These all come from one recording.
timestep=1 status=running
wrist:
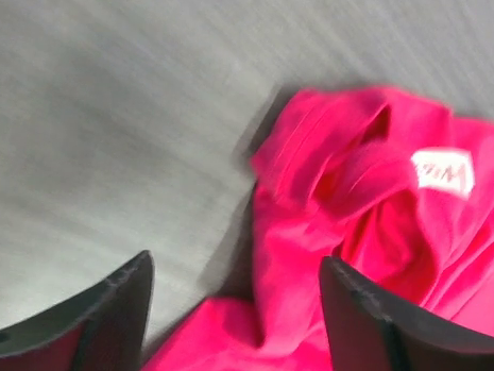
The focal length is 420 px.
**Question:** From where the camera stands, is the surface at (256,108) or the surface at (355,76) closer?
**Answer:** The surface at (256,108), by the look of it.

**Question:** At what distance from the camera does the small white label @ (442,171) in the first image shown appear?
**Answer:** That's 22.1 cm.

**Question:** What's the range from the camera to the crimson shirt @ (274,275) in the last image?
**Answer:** That's 21.0 cm.

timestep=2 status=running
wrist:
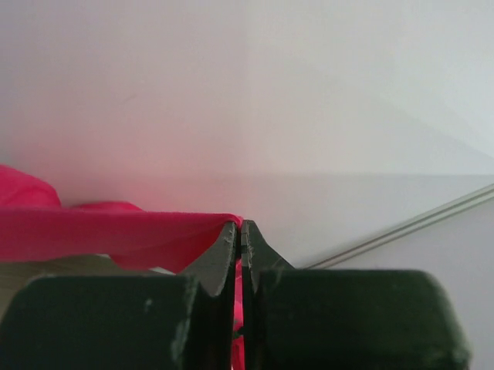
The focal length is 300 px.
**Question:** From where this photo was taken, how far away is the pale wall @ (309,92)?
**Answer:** I'd say 46.1 cm.

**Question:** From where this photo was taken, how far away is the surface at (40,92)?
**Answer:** 38.1 cm from the camera.

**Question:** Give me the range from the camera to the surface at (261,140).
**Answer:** Looks like 52.3 cm.

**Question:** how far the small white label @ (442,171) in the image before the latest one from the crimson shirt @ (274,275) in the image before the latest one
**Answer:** approx 10.4 cm

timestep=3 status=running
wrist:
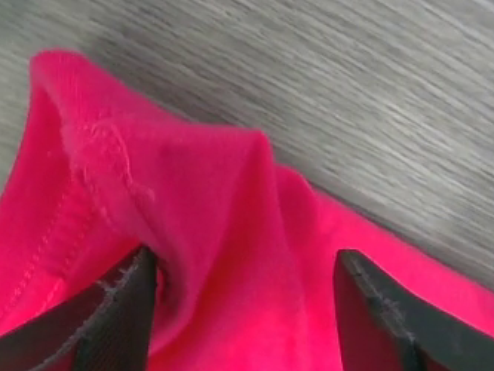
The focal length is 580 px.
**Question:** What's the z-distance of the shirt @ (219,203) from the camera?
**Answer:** Estimated at 16.5 cm.

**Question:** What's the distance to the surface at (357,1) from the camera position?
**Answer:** 17.7 cm, roughly.

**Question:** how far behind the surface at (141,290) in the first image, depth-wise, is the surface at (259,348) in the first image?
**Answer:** Around 8.1 cm, I think.

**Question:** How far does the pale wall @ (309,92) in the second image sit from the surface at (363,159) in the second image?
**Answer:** About 23.0 cm.

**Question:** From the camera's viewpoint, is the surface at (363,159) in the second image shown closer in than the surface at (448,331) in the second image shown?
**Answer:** Nope

